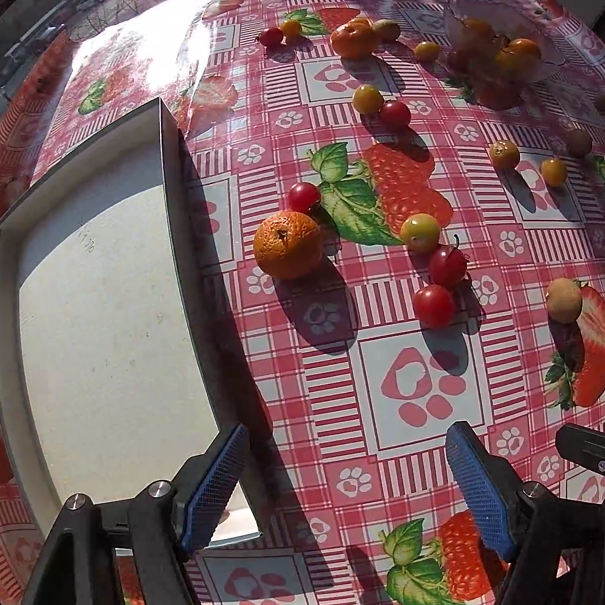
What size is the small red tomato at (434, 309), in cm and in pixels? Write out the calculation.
Actual span: about 2.3 cm
Edge pixels: (425, 286), (442, 327)
Span in the image = sqrt((442 - 425)^2 + (327 - 286)^2) = 44 px
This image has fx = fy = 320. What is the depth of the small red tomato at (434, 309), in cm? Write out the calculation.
Distance = focal length * actual span / span in the image = 320 * 2.3 / 44 = 16.7 cm
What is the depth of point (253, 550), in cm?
15.9
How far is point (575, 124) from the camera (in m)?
0.195
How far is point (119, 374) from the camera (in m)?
0.162
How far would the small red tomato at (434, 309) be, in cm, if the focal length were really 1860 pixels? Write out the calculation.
Distance = focal length * actual span / span in the image = 1860 * 2.3 / 44 = 97.2 cm
